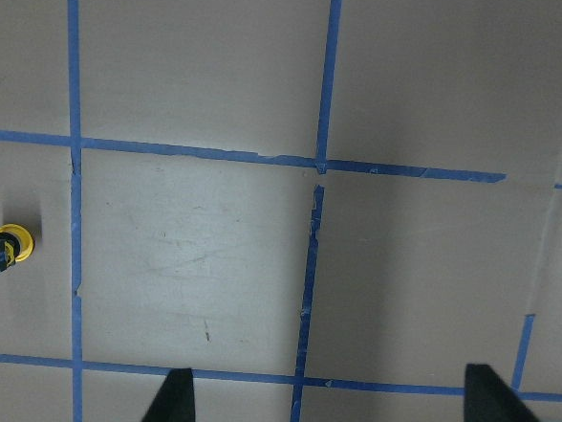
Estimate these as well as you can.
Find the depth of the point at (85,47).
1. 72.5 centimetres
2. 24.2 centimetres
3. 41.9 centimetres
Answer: 3. 41.9 centimetres
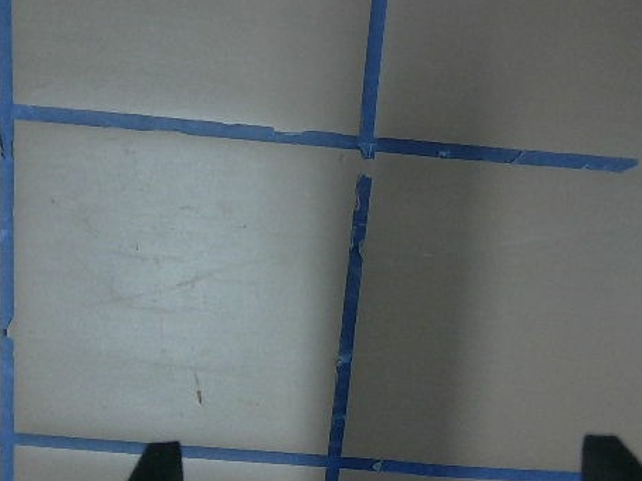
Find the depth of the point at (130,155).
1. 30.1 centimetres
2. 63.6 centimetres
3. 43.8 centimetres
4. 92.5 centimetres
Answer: 3. 43.8 centimetres
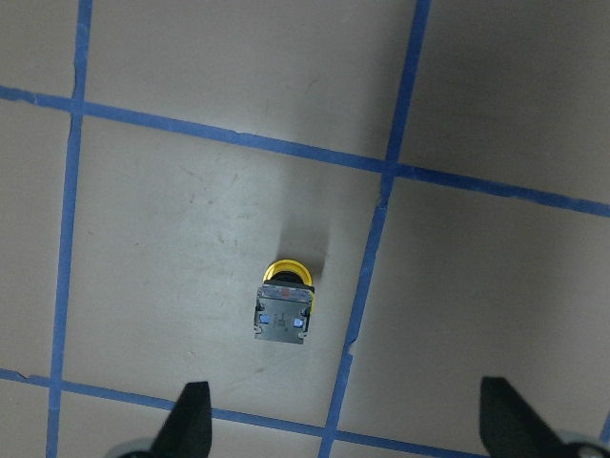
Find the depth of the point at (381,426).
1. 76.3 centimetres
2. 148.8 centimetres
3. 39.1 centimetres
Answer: 3. 39.1 centimetres
